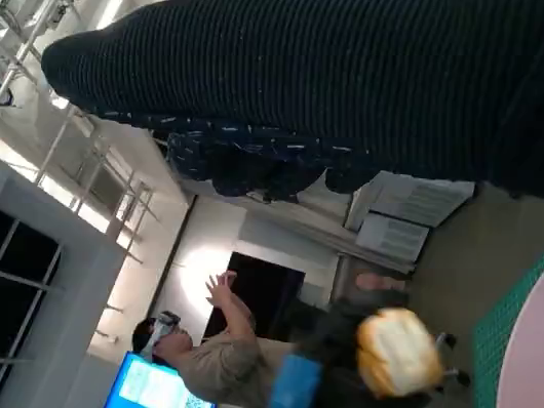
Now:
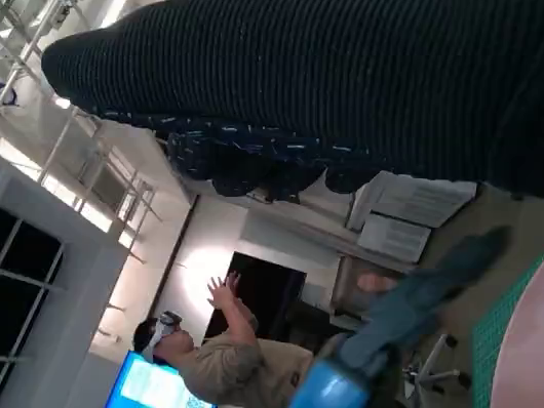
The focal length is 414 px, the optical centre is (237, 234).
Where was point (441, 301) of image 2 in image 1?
moved
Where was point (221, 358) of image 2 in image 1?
[219, 356]
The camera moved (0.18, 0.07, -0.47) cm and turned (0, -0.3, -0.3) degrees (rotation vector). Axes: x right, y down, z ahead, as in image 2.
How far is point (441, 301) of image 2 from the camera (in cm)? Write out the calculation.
Same point in image 1: it moved, so can't triangulate
Depth ≈ 19.0 cm
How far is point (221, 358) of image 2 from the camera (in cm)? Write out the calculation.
Same point in image 1: (219, 356)
Lens distortion: small
With the camera's turn undone = (219, 356) rotated by (0, 0.3, 0.3) degrees = (221, 356)
Shift in y = 356 − 358 = -2 px, too small to triangulate
Depth ≈ 137.7 cm
